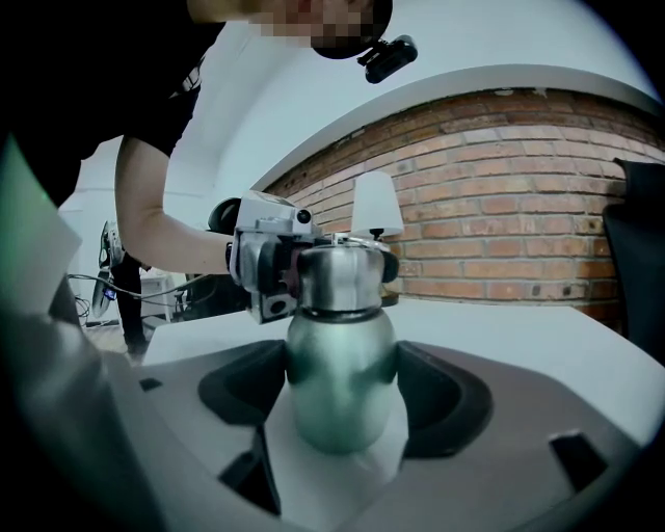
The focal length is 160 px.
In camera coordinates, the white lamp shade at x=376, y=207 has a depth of 400 millimetres.
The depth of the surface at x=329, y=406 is 66 millimetres.
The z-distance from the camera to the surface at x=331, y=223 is 706 millimetres.
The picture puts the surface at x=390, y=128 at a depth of 494 millimetres.
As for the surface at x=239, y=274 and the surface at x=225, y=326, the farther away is the surface at x=225, y=326.
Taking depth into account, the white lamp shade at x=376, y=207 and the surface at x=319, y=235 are 269 millimetres apart.
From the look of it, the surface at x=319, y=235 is 193 millimetres from the camera.
